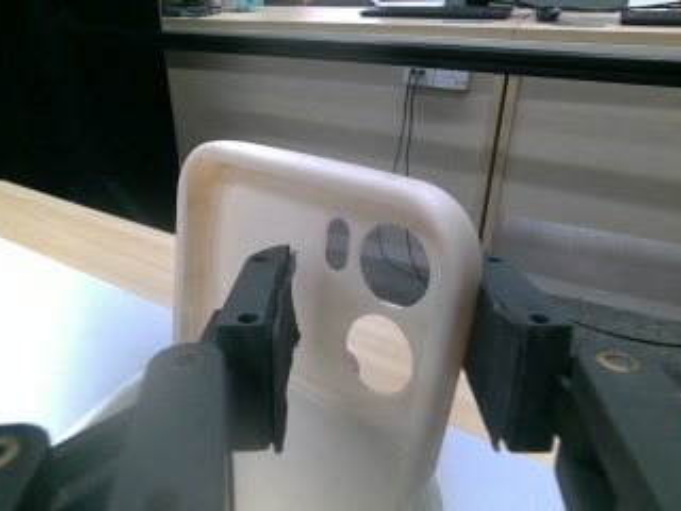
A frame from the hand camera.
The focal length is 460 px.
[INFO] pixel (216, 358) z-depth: 6.8cm
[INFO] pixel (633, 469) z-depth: 5.1cm
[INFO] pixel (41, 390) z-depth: 25.8cm
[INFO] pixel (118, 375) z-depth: 26.6cm
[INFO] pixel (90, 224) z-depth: 46.6cm
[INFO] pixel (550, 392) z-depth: 7.3cm
